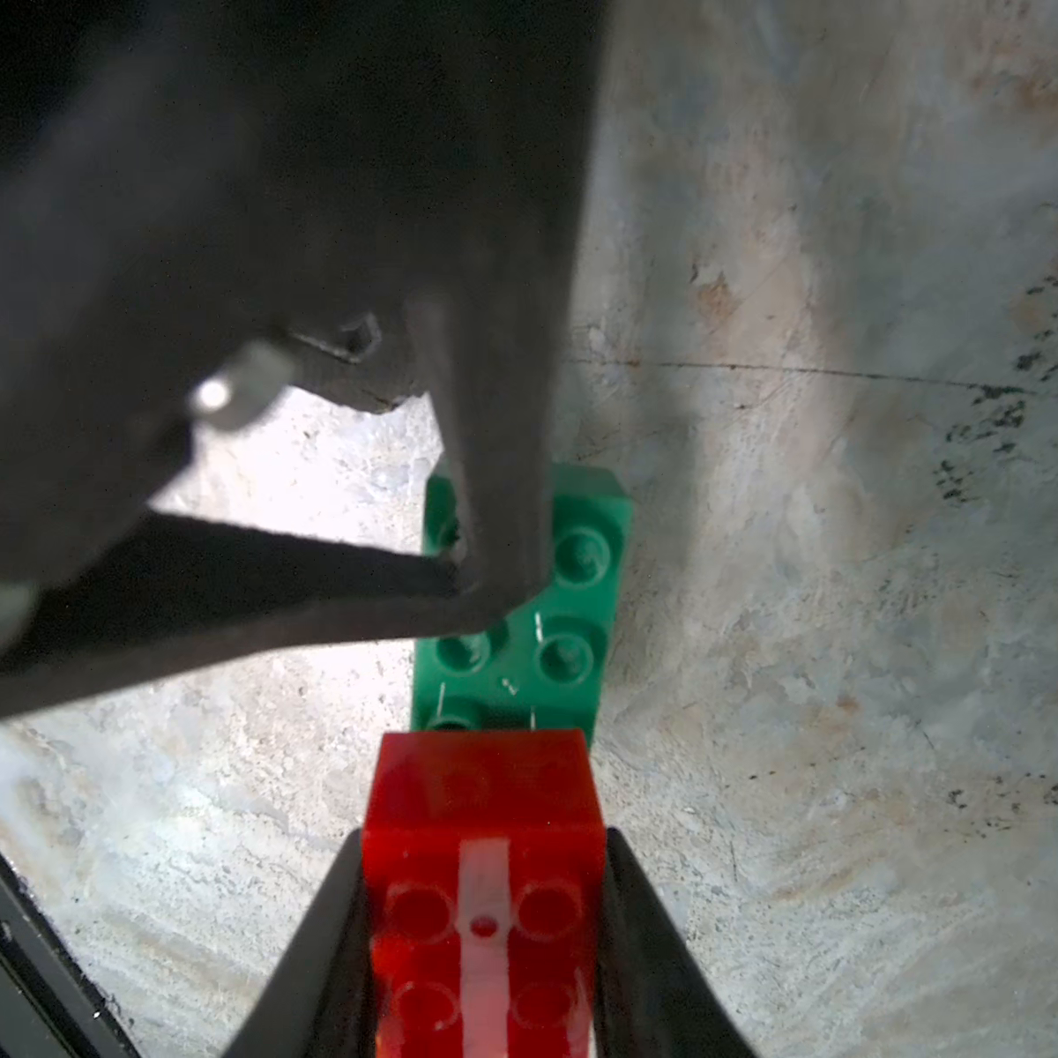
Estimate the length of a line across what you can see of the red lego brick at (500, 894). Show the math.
Actual size ≈ 3.0 cm
Edges: (369, 894), (599, 894)
Apparent size = 599 − 369 = 230 px
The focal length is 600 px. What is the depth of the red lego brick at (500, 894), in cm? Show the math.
Distance from the camera = focal length × actual size ÷ apparent size = 600 × 3.0 ÷ 230 = 7.8 cm
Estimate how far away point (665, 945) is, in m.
0.071
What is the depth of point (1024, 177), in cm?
10.8
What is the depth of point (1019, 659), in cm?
13.5
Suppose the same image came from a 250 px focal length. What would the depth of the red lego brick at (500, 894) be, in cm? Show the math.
Distance from the camera = focal length × actual size ÷ apparent size = 250 × 3.0 ÷ 230 = 3.3 cm
